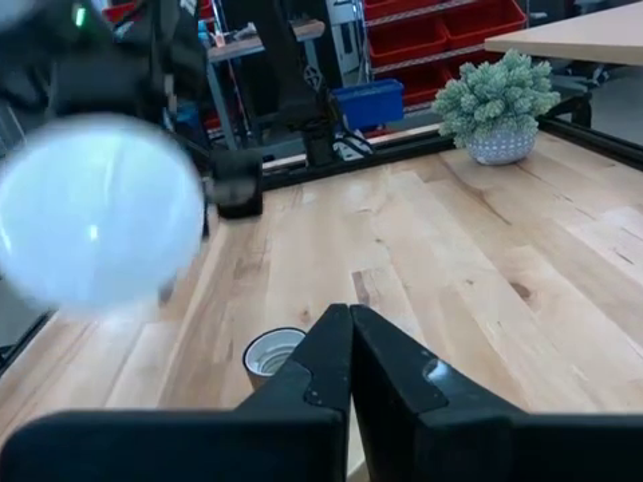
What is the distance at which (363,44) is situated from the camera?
2.25 meters

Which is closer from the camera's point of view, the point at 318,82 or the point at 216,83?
the point at 318,82

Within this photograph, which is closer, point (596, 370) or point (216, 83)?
point (596, 370)

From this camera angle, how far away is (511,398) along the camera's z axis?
0.28 metres

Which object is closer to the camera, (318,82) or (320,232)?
(320,232)

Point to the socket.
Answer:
[273,351]

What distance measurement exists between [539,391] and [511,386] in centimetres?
1.6

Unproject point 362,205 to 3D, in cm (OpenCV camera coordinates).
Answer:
(5.5, -4.8, 59.5)

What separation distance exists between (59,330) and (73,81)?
1.083ft

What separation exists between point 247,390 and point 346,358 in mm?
279

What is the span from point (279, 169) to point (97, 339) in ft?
1.41

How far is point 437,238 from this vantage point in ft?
1.56

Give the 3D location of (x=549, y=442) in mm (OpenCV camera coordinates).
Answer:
(19, 17, 36)

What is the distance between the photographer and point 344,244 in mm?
509

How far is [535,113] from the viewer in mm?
556

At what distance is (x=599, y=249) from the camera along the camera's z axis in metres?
0.40

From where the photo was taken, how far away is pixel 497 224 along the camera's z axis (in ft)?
1.56

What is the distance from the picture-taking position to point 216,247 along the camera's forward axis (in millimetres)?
574
